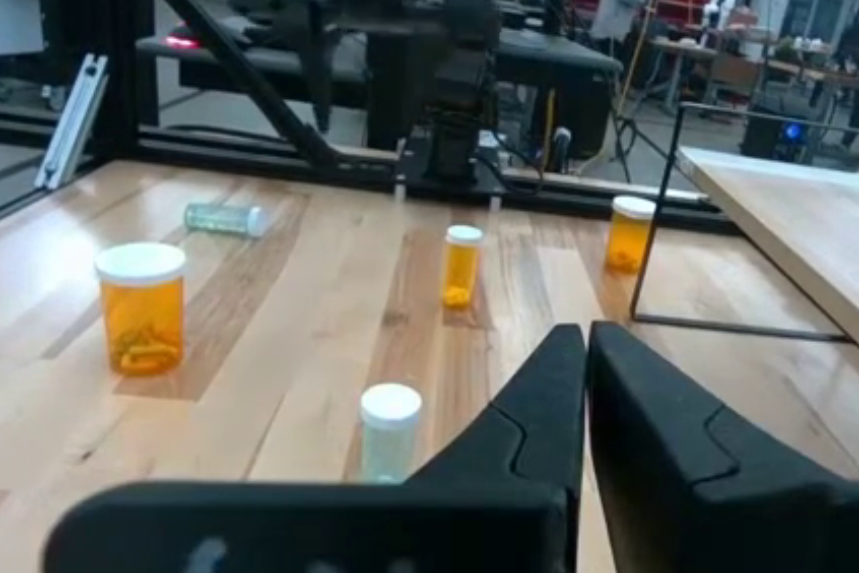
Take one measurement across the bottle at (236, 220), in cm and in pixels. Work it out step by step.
Physical size ≈ 7.1 cm
Edges: (185, 218), (264, 222)
Apparent size = √((264 - 185)² + (222 - 218)²) = 79 px
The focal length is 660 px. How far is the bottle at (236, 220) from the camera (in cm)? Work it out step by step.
Depth = focal length · physical size / apparent size = 660 · 7.1 / 79 = 59.3 cm
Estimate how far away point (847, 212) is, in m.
0.40
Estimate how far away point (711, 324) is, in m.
0.56
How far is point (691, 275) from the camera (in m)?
0.66
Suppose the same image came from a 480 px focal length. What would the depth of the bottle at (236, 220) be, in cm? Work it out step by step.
Depth = focal length · physical size / apparent size = 480 · 7.1 / 79 = 43.1 cm
